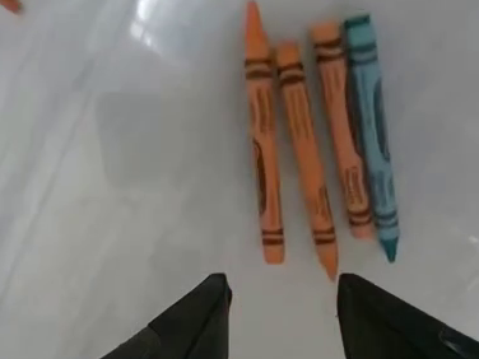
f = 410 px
**If the teal crayon seen at column 362, row 42 were exchanged with the orange wax crayon seen at column 288, row 57, would the teal crayon seen at column 362, row 42 have to travel rightward in the camera's view?**
no

**Working leftmost-first in the camera view, which should be grasped before the other, the orange wax crayon seen at column 288, row 57 or the teal crayon seen at column 362, row 42?**
the orange wax crayon

